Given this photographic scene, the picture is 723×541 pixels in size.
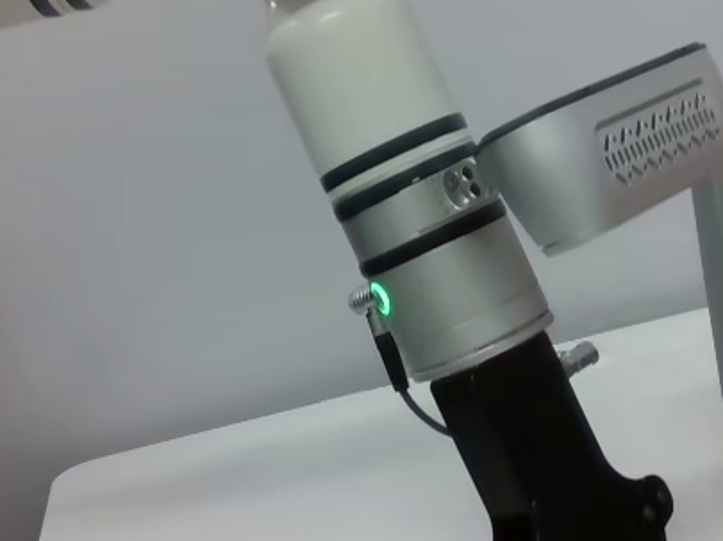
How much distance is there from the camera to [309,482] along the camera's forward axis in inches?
26.81

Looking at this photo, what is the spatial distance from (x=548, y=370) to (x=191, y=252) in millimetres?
460

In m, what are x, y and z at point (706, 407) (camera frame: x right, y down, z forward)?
(0.214, 0.086, 0.674)

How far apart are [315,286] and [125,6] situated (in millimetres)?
245

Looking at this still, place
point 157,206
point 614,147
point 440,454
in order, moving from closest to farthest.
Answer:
point 614,147, point 440,454, point 157,206

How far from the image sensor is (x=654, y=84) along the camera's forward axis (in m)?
0.386

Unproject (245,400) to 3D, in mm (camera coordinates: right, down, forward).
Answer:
(-90, 101, 838)

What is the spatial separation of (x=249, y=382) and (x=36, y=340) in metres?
0.160

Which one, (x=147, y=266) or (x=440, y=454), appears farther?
(x=147, y=266)

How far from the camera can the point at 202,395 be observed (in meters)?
0.831

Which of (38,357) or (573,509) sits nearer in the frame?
(573,509)

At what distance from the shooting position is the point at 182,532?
649mm

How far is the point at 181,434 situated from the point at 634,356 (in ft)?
1.133

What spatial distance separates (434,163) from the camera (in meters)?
0.394

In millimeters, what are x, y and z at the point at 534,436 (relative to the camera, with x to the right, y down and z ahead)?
(62, 60, 387)

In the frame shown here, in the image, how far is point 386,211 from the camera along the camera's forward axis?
1.300 ft

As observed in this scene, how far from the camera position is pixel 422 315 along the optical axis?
15.55 inches

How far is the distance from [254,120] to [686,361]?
0.353 m

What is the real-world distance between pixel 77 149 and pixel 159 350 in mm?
161

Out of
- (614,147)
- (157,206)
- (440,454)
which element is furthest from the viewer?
(157,206)

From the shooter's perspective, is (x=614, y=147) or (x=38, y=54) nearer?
(x=614, y=147)

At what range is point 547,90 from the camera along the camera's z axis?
0.819 m

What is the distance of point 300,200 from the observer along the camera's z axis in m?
0.813
